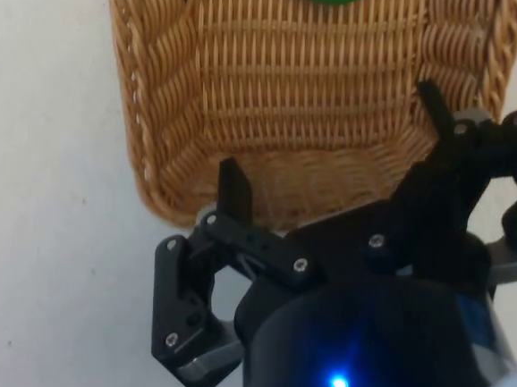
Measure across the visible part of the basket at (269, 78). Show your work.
Physical size ≈ 18.8 cm
Edge pixels: (124, 105), (502, 105)
Size in pixels = 502 - 124 = 378 px
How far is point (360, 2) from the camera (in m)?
0.295
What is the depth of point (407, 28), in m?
0.303
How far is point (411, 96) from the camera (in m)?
0.325
